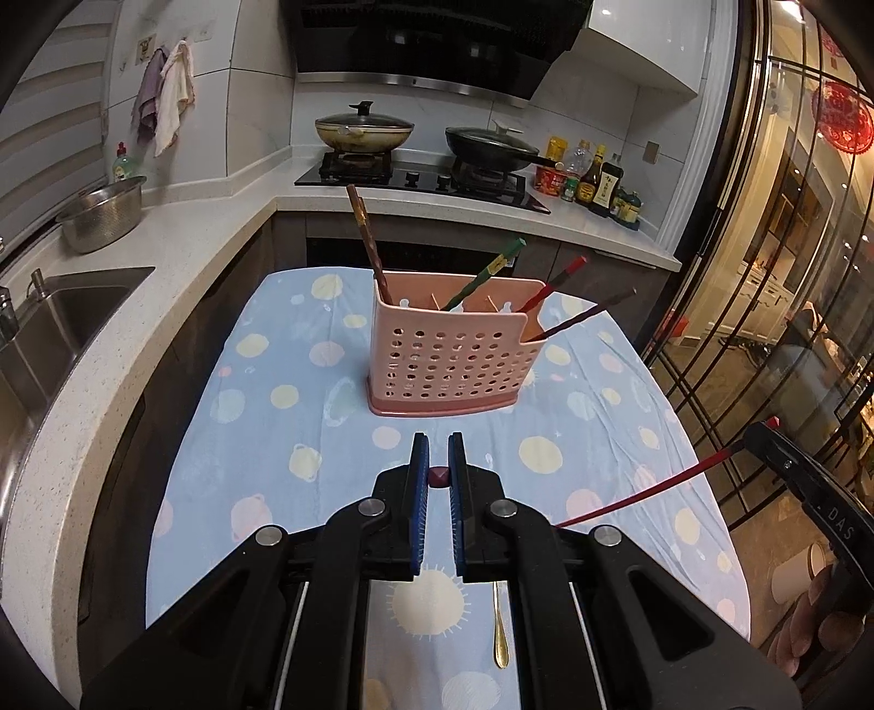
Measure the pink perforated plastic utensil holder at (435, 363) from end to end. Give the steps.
Actual size ~ 15.9 cm
Edges: (452, 415), (460, 275)
Apparent size = sqrt((460 - 452)**2 + (415 - 275)**2) = 140 px
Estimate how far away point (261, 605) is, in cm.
4.1
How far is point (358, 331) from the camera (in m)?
0.46
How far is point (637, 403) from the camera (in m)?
0.46
